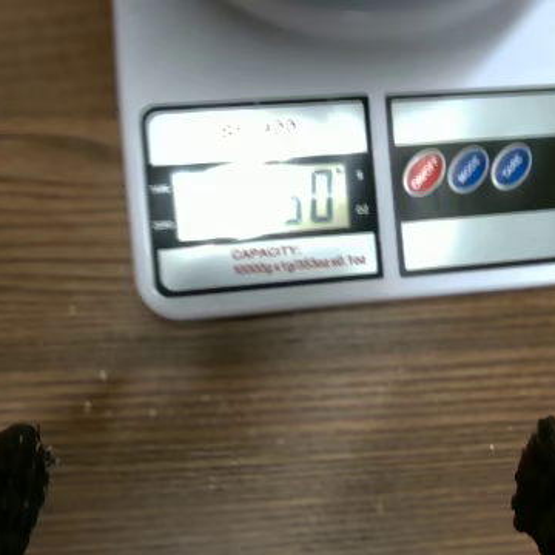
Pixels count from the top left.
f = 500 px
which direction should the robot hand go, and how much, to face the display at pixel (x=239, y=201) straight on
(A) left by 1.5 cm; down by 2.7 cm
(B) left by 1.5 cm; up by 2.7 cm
B
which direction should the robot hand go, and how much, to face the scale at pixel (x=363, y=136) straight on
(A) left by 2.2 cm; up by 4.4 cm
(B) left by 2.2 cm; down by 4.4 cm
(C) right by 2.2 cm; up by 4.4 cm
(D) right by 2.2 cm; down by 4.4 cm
C
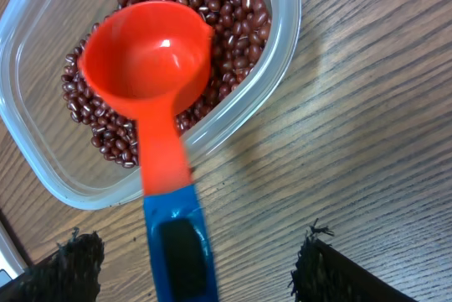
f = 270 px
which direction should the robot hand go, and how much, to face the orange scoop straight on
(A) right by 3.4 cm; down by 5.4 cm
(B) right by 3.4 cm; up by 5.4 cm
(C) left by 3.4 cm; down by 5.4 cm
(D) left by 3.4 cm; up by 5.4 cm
D
